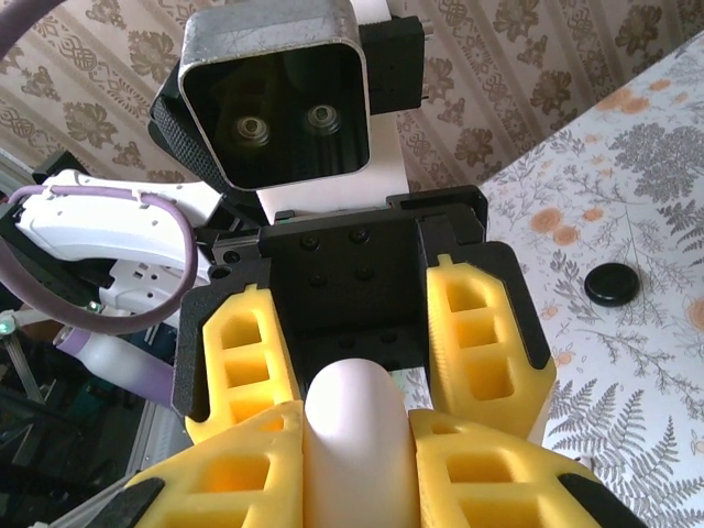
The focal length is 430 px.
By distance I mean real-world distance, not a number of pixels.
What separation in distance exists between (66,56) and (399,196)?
2.029 feet

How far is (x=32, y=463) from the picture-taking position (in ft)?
9.008

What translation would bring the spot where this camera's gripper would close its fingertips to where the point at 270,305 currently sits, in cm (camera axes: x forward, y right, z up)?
(2.5, -2.5, 2.4)

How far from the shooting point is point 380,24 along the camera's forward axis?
0.107m

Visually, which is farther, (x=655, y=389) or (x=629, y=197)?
(x=629, y=197)

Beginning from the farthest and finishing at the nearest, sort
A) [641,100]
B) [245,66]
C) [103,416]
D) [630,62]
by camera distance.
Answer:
[103,416]
[630,62]
[641,100]
[245,66]

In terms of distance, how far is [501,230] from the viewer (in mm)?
587

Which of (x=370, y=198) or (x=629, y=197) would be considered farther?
(x=629, y=197)

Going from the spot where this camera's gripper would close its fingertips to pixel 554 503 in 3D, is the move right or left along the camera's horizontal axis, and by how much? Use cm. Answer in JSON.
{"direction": "right", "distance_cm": 2.6}

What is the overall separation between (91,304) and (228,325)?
368 mm

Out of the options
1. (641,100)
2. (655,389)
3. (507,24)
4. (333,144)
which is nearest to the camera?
(333,144)

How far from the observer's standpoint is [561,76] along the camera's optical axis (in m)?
0.661

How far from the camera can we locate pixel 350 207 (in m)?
0.152

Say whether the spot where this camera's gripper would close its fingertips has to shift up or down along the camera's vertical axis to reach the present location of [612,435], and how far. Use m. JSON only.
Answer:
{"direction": "down", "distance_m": 0.111}

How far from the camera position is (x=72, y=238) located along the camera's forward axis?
0.334 meters

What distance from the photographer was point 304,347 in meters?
0.160

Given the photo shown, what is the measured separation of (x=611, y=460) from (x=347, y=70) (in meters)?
0.393

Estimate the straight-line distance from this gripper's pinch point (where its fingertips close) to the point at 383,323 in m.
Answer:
0.066

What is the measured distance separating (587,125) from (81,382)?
3.731 meters

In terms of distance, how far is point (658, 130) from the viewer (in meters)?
0.522

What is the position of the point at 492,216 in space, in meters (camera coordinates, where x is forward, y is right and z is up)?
(0.616, 0.197, 0.068)

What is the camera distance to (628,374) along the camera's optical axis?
383 millimetres

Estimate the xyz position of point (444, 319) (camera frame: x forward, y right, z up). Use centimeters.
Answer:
(11.0, 2.3, -1.4)

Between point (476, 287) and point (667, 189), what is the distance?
477mm

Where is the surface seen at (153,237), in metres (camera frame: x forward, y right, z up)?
(0.302, -0.142, 0.019)

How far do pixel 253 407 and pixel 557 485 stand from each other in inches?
2.67
